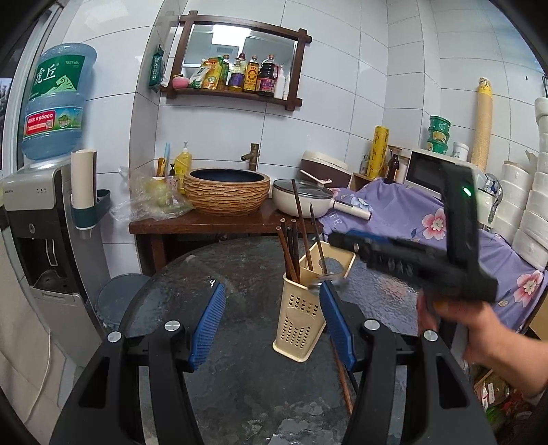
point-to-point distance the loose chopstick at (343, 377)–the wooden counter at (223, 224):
63.8 cm
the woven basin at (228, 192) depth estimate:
75.7 cm
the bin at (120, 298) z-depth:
63.0 cm
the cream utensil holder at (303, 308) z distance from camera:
25.9 cm
